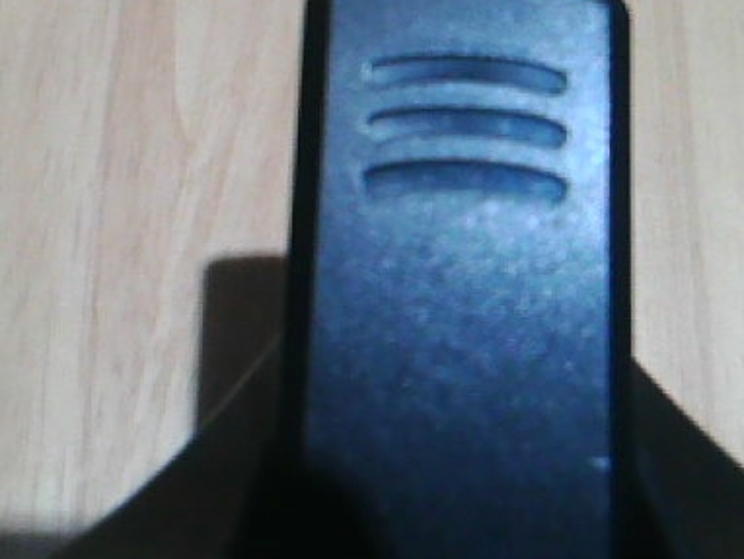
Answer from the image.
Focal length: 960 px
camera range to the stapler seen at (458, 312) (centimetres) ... 7.6
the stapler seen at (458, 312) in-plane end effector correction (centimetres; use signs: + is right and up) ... [0.0, 3.3]
